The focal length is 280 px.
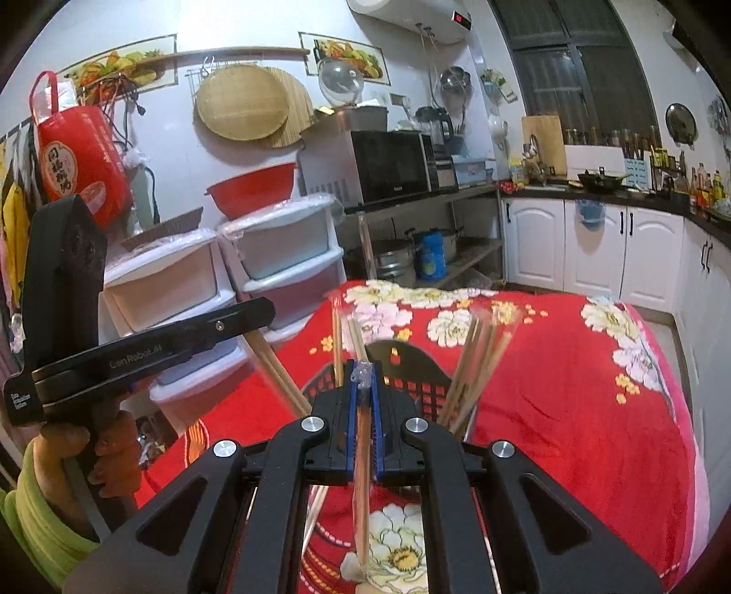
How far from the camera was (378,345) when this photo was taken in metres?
0.273

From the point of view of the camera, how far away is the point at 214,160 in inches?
32.08

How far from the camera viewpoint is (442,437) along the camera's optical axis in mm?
73

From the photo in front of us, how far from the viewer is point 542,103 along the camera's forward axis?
1.468m

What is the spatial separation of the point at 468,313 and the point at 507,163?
1902 mm

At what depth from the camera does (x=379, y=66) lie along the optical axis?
1.205 meters

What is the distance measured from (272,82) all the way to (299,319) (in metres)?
0.953

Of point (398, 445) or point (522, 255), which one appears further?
point (522, 255)

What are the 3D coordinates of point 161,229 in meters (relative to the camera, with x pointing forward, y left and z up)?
(0.543, 0.496, 0.173)

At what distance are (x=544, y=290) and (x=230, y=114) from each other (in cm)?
194.4

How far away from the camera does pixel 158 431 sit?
69.9 cm

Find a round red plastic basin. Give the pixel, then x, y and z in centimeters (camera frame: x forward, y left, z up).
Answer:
(251,188), at (67.0, 29.8, 30.0)

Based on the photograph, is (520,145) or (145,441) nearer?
(145,441)

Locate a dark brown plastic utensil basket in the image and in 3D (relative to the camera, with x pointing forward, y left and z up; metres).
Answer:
[402, 366], at (0.266, -0.039, -0.064)

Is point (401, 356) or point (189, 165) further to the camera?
point (189, 165)

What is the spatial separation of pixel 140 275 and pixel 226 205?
319mm

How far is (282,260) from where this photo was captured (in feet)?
2.470

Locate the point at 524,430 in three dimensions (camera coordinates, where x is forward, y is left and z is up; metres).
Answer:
(0.275, -0.197, -0.159)

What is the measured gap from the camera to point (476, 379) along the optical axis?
0.217 m
